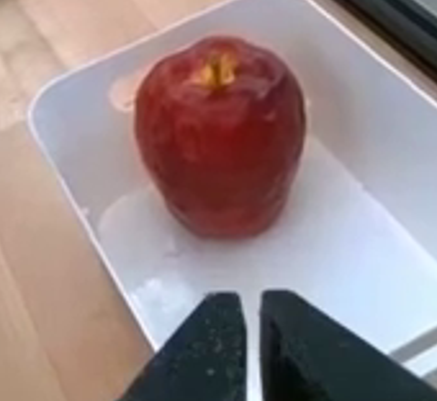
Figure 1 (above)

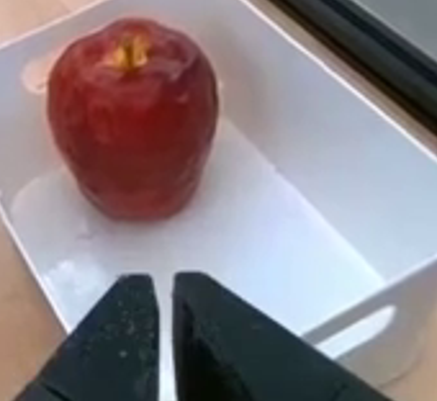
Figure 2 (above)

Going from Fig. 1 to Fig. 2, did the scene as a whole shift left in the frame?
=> yes
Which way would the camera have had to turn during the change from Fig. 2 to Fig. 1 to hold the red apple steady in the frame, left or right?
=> right
